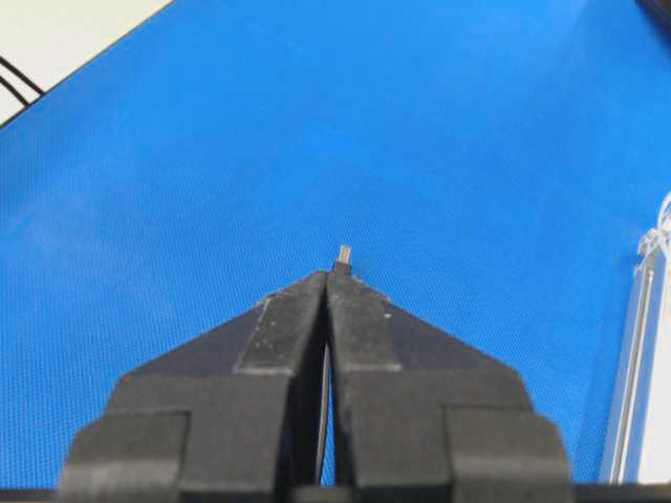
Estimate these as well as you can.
**What's the distance to pixel (596, 104) from the camera position?**
That's 0.414m.

**Tell me if pixel (217, 122) is farther away than pixel (115, 440). Reply YES or NO.**
YES

**How much distance lies between pixel (500, 217) and pixel (596, 104), point to point?**
Just about 0.137m.

**Distance of pixel (115, 440) relative to pixel (541, 352)?**
Roughly 0.235m in a straight line.

**Pick the farther one: pixel (500, 217) or pixel (541, 352).**
Pixel (500, 217) is the more distant one.

